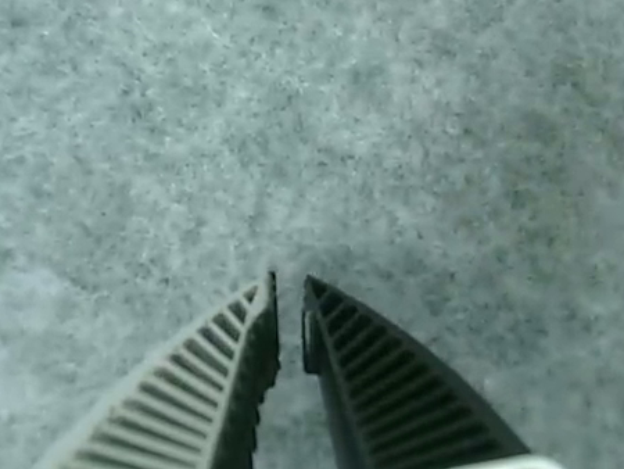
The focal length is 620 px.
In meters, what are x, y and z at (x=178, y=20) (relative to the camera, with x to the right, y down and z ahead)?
(-0.029, -0.047, 0.137)

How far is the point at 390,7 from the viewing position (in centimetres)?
14.1

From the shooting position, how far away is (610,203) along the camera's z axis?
146 millimetres

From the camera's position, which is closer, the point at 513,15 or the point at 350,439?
the point at 350,439

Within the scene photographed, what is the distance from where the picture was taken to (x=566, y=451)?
144 mm

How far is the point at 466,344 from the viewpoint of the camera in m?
0.14

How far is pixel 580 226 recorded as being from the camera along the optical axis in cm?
14.5

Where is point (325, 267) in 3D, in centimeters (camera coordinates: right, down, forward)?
(0.3, 0.7, 13.9)

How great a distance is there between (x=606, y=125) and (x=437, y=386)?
0.09 metres

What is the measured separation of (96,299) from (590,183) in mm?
114

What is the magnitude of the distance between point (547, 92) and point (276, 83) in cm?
6.4

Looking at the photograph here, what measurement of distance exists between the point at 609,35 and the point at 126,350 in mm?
132

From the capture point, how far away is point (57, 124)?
0.13 metres

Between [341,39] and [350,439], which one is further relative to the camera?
[341,39]

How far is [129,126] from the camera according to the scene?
0.445 ft

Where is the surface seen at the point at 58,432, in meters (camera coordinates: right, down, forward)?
(-0.052, 0.041, 0.134)

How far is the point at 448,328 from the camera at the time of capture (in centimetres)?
14.1

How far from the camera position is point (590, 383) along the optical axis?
0.14 m

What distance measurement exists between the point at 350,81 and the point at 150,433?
0.282 ft
